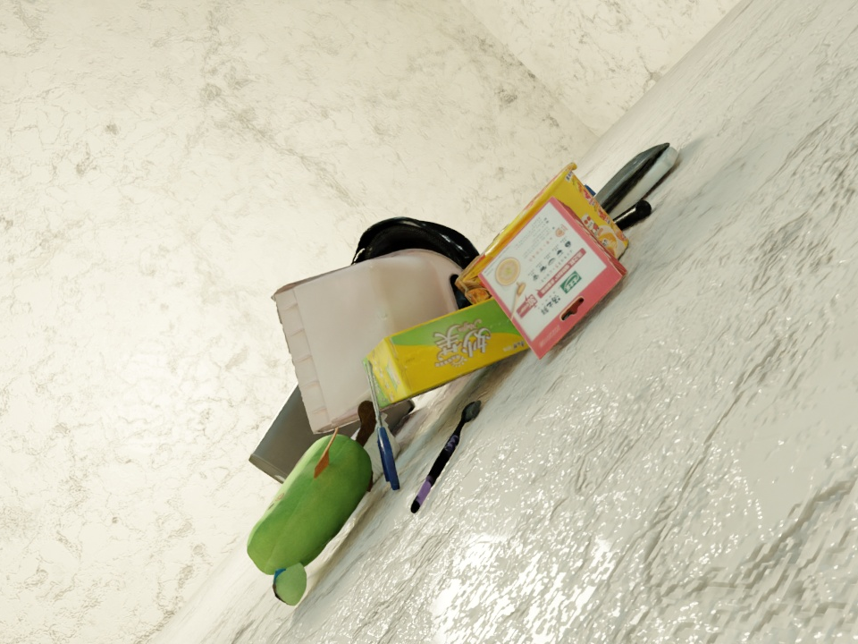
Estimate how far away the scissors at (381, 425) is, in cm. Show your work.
Edge pixels: (367, 359), (395, 490)
True size parallel to the image plane ~ 15.7 cm
Apparent size = sqrt((395 - 367)**2 + (490 - 359)**2) = 134 px
Focal length ~ 820 px
Distance from the camera = focal length * true size / apparent size = 820 * 15.7 / 134 = 96.1 cm
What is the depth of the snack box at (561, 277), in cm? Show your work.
Edge pixels: (505, 315), (591, 233)
True size parallel to the image plane ~ 11.6 cm
Apparent size = sqrt((591 - 505)**2 + (315 - 233)**2) = 119 px
Distance from the camera = focal length * true size / apparent size = 820 * 11.6 / 119 = 79.9 cm
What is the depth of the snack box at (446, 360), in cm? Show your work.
Edge pixels: (369, 379), (513, 324)
True size parallel to the image plane ~ 18.3 cm
Apparent size = sqrt((513 - 369)**2 + (379 - 324)**2) = 154 px
Distance from the camera = focal length * true size / apparent size = 820 * 18.3 / 154 = 97.4 cm
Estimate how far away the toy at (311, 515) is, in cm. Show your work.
Edge pixels: (372, 403), (266, 574)
True size parallel to the image plane ~ 23.6 cm
Apparent size = sqrt((372 - 266)**2 + (574 - 403)**2) = 201 px
Distance from the camera = focal length * true size / apparent size = 820 * 23.6 / 201 = 96.3 cm
